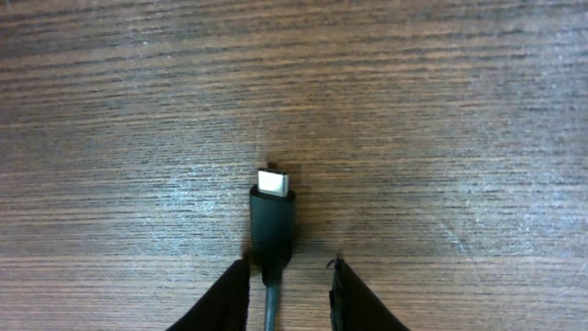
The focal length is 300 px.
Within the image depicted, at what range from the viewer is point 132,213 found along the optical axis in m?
0.09

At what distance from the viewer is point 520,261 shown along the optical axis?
0.09 metres

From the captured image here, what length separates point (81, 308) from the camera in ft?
0.38

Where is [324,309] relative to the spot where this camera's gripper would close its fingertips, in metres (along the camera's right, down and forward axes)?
(0.012, 0.016, 0.009)

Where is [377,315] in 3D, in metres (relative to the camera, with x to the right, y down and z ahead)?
(0.018, 0.031, 0.060)

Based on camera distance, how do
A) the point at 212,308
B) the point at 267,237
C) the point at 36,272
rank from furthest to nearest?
the point at 36,272 > the point at 267,237 > the point at 212,308

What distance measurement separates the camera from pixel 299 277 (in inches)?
3.83

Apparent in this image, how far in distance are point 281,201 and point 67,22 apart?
65 mm

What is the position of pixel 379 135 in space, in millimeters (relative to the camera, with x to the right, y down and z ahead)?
(22, -7, 73)

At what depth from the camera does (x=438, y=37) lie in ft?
0.20

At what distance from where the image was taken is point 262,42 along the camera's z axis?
0.214 ft

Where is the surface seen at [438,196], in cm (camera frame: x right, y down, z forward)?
(3.9, 0.8, 7.9)

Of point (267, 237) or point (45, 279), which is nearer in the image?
point (267, 237)

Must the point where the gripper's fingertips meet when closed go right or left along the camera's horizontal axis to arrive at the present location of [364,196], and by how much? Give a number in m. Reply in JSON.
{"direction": "right", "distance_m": 0.020}

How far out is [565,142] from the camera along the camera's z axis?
6.9cm

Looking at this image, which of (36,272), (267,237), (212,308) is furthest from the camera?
(36,272)

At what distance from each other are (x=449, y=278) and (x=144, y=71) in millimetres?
104

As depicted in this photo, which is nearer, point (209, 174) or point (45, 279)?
point (209, 174)

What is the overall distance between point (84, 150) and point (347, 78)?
2.88 inches

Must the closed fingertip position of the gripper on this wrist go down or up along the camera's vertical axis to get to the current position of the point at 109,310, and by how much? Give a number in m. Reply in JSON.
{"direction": "down", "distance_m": 0.022}

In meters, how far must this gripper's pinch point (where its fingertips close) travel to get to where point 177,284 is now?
0.04

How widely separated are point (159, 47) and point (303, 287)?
0.08 metres

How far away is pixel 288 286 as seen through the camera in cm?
10.0

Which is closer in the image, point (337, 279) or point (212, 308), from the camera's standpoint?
point (212, 308)

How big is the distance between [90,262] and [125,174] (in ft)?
0.14

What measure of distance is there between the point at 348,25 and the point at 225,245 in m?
0.07

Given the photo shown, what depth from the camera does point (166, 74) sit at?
70 mm
